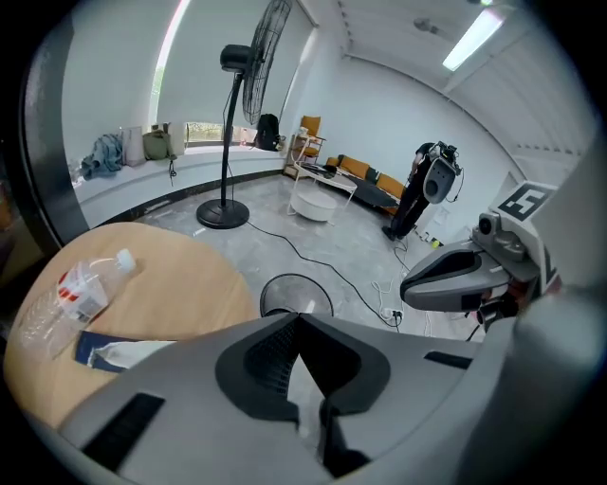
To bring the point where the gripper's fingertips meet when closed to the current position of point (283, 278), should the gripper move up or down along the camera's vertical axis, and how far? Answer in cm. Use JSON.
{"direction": "down", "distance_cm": 6.8}

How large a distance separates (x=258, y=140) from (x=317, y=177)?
1282mm

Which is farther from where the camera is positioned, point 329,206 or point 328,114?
point 328,114

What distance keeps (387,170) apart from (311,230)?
2.345 m

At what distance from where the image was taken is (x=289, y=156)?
82.74 inches

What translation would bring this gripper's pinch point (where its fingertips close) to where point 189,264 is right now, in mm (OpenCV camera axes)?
(-189, -20, 88)

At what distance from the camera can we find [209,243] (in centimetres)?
78.5

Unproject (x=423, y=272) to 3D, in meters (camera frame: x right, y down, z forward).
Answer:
(0.128, 0.029, 0.121)

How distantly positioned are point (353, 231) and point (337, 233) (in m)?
0.266

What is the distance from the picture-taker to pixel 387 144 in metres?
2.110

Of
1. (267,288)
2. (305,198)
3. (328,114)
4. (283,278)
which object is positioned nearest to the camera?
(267,288)

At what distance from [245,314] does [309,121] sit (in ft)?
9.093

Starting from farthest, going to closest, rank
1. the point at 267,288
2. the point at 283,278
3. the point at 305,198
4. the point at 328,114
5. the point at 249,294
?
the point at 328,114, the point at 305,198, the point at 283,278, the point at 267,288, the point at 249,294

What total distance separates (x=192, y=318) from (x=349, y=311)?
788mm

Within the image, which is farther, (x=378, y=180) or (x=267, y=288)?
(x=378, y=180)

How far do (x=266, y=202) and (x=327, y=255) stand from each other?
0.810 metres

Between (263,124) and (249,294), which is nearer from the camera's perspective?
(249,294)

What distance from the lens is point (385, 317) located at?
756 mm

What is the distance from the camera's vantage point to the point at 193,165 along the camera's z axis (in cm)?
92.6

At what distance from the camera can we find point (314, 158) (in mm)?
2432

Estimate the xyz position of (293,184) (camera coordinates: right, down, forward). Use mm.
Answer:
(-108, -911, 2073)

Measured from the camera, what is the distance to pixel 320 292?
0.495 metres

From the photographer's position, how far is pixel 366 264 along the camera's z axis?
1.132 meters

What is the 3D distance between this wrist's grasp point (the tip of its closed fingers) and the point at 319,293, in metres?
0.414

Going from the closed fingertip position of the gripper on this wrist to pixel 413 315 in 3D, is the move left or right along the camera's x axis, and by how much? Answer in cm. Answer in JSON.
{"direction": "right", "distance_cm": 84.3}

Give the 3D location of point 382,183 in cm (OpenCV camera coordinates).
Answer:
(154.2, -115.1, 236.7)

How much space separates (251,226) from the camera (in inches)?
40.62
